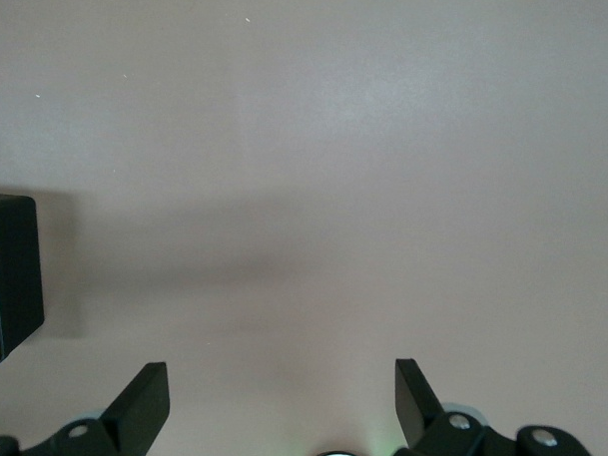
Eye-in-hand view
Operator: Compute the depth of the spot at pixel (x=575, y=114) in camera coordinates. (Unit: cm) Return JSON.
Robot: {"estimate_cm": 56.7}
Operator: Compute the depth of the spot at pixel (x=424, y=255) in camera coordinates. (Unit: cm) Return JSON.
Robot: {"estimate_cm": 62.1}
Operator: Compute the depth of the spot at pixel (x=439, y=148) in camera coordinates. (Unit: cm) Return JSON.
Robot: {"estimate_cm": 58.4}
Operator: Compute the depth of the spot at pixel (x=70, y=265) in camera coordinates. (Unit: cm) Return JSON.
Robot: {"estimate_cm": 64.0}
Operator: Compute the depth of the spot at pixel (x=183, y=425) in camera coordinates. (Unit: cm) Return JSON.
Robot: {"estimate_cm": 70.4}
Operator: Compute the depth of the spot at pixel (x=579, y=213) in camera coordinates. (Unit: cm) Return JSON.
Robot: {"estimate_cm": 59.9}
